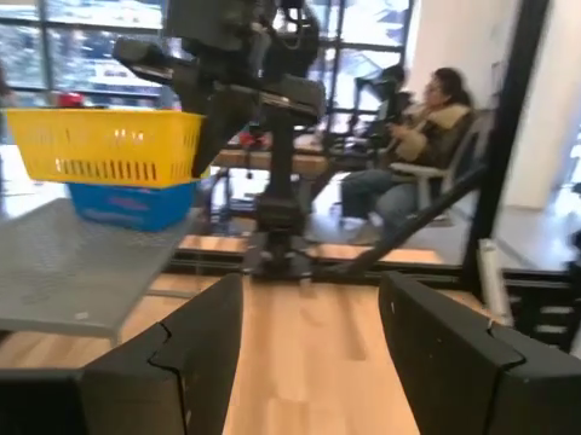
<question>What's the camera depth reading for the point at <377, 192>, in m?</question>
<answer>2.46 meters</answer>
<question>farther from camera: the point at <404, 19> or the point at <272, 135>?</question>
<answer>The point at <404, 19></answer>
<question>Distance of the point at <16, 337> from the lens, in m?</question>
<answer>0.51 meters</answer>
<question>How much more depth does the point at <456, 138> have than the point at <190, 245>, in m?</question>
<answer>1.39 meters</answer>
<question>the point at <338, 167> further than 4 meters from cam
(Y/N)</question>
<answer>N</answer>
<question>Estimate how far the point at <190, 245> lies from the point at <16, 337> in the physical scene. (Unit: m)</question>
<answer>0.35 meters</answer>
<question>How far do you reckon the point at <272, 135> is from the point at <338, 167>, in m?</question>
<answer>1.87 meters</answer>
